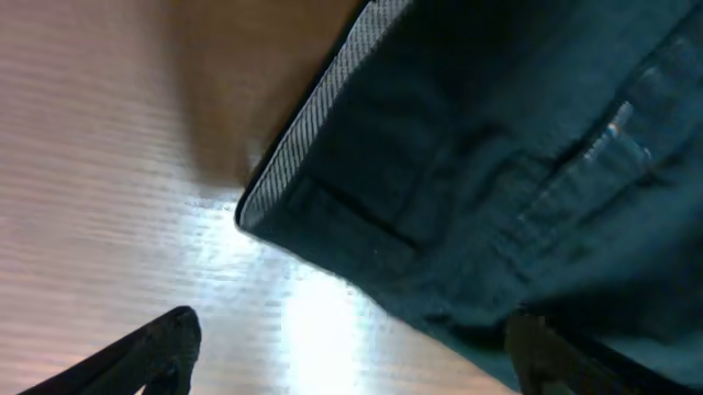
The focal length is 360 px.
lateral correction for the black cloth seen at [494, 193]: right 6.1 cm
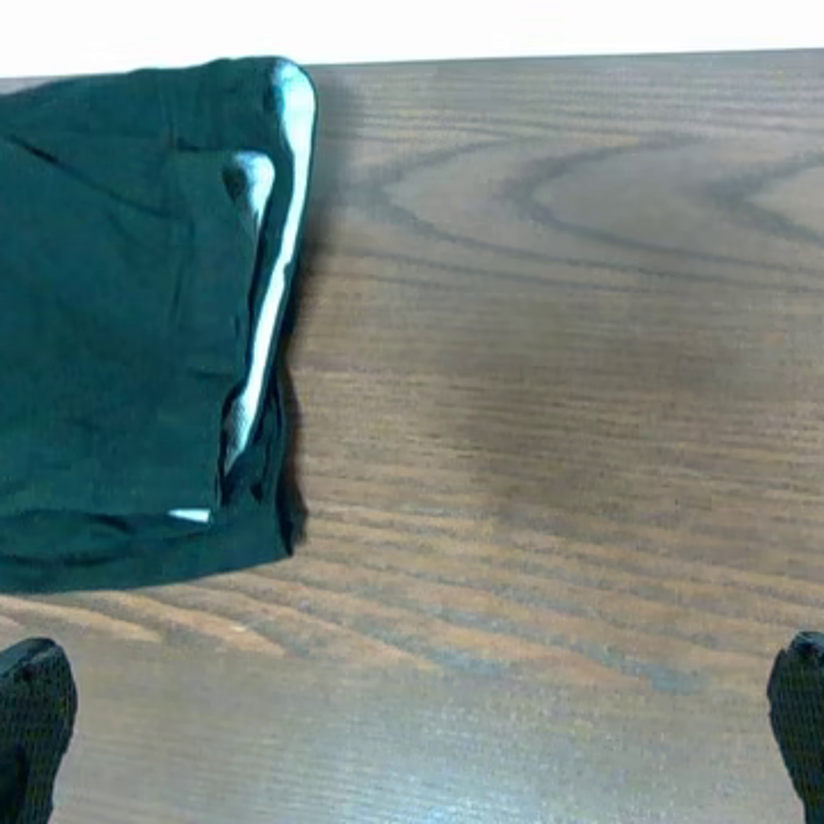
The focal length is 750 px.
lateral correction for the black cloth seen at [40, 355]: left 18.8 cm
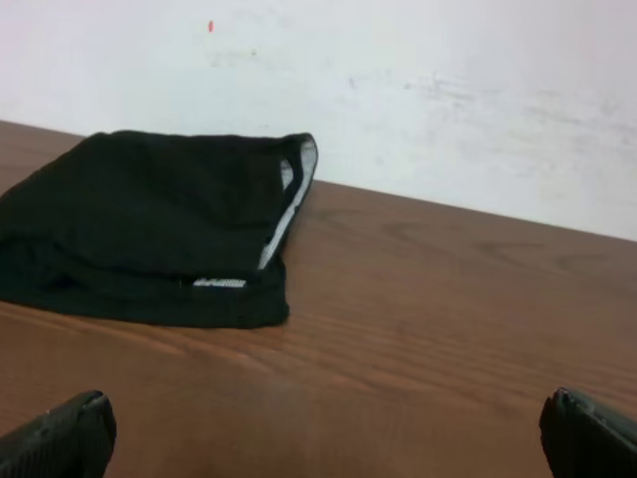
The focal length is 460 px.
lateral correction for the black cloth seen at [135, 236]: left 15.4 cm
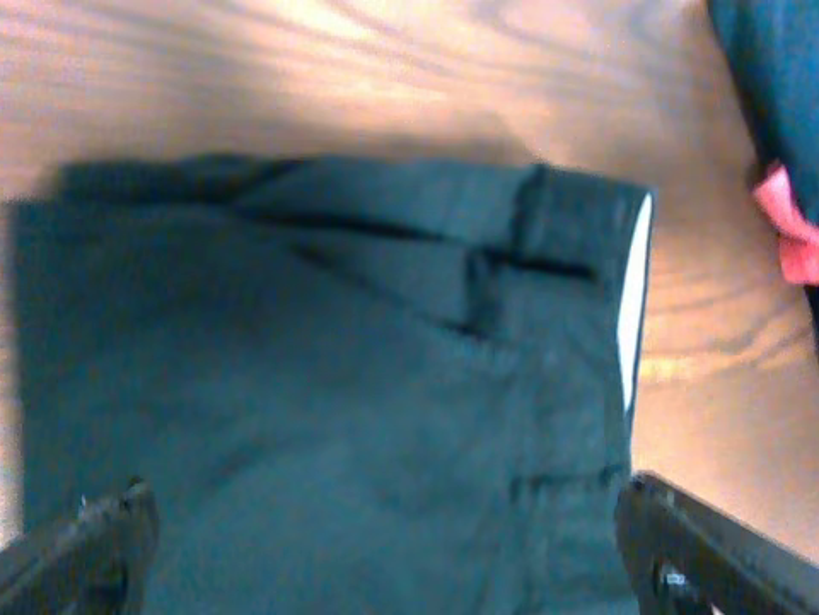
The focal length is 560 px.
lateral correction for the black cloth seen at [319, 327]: left 3.0 cm
